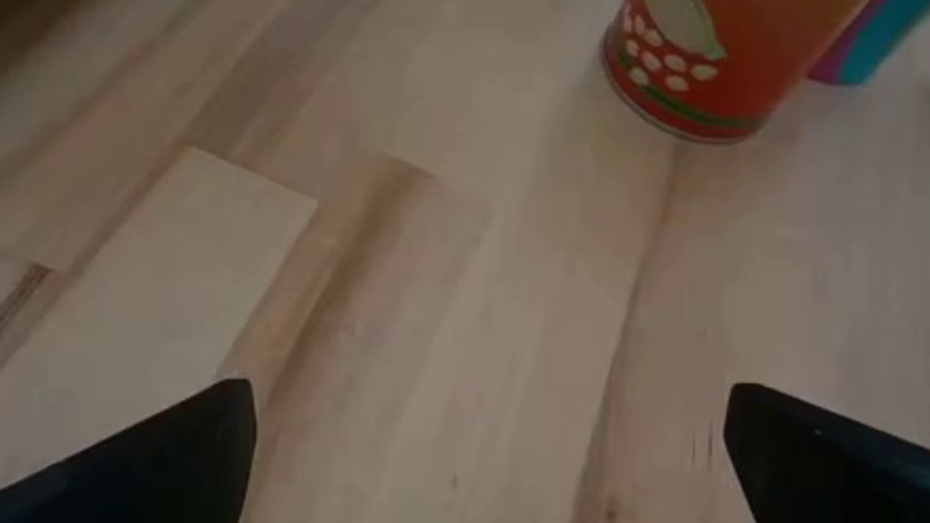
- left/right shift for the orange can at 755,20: right 7.4 centimetres
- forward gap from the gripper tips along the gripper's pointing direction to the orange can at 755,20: 10.3 centimetres
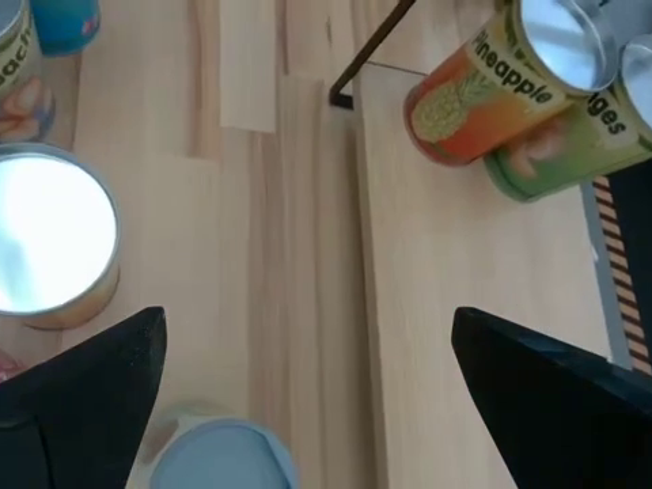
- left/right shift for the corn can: left 10.6 centimetres
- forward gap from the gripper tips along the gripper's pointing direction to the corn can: 5.8 centimetres
